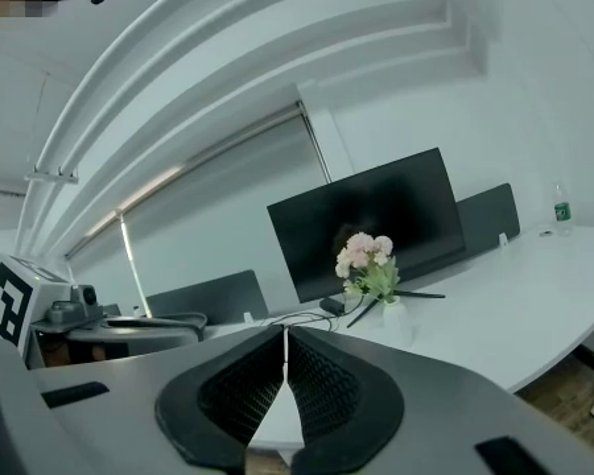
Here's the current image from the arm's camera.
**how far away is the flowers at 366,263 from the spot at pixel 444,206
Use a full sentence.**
The distance from the spot at pixel 444,206 to the flowers at 366,263 is 36.5 centimetres.

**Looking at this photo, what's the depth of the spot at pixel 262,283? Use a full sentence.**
From the lens, the spot at pixel 262,283 is about 109.7 centimetres away.

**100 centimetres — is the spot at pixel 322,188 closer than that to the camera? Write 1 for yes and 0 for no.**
1

